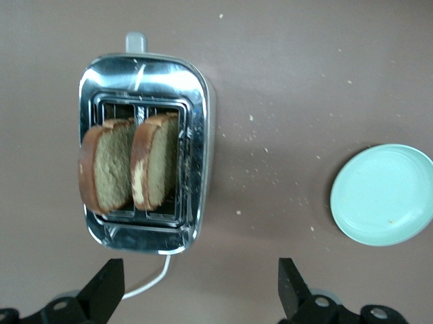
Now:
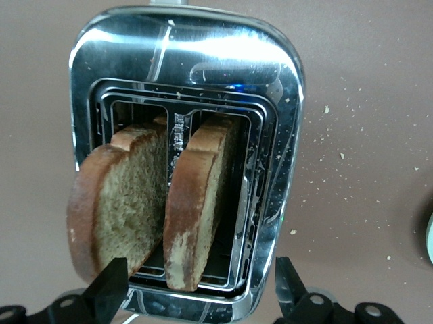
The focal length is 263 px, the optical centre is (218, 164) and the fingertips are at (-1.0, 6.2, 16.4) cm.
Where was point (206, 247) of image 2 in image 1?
[159, 189]
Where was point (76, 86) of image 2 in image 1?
[84, 94]
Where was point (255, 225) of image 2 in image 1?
[188, 175]
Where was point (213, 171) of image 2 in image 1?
[158, 135]
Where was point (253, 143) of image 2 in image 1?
[182, 123]
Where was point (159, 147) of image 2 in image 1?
[130, 132]
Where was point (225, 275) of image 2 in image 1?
[173, 212]
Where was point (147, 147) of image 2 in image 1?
[123, 129]
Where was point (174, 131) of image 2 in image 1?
[138, 117]
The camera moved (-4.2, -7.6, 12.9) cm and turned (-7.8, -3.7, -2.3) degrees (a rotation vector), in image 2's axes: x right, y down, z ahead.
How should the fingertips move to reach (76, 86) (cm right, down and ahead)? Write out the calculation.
Match in image 1: (84, 94)
Lens distortion: small
Without the rotation = (84, 94) rotated by (7.8, 3.7, 2.3) degrees = (103, 52)
Parallax in y = 52 - 86 = -34 px
Pixels from centre = 52 - 164 = -112 px
Depth = (focal length * move down - pixels from centre * move ahead) / parallax = (263 * (-7.6) - (-112) * 12.9) / (-34) = (-1998.8 - (-1444.8)) / (-34) = -554 / (-34) = 16.3 cm
Right of the camera = (x - centre x) * depth / focal length = (76 - 218) * 16.3 / 263 = -8.8 cm
Down from the camera = (y - centre y) * depth / focal length = (86 - 164) * 16.3 / 263 = -4.8 cm
Offset = (right, down, depth) - fingertips = (-8.8, -4.8, 16.3) - (-1.0, 6.2, 16.4) = (-7.8, -11.0, -0.1) cm
Between the fingers? no
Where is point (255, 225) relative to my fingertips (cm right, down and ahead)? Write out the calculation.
Match in image 1: (188, 175)
Lens distortion: small
Without the rotation = (188, 175) rotated by (7.8, 3.7, 2.3) degrees = (205, 138)
Parallax in y = 138 - 225 = -87 px
Pixels from centre = 138 - 164 = -26 px
Depth = (focal length * move down - pixels from centre * move ahead) / parallax = (263 * (-7.6) - (-26) * 12.9) / (-87) = (-1998.8 - (-335.4)) / (-87) = -1663.4 / (-87) = 19.1 cm
Right of the camera = (x - centre x) * depth / focal length = (255 - 218) * 19.1 / 263 = 2.7 cm
Down from the camera = (y - centre y) * depth / focal length = (225 - 164) * 19.1 / 263 = 4.4 cm
Offset = (right, down, depth) - fingertips = (2.7, 4.4, 19.1) - (-1.0, 6.2, 16.4) = (3.7, -1.8, 2.7) cm
Between the fingers? no
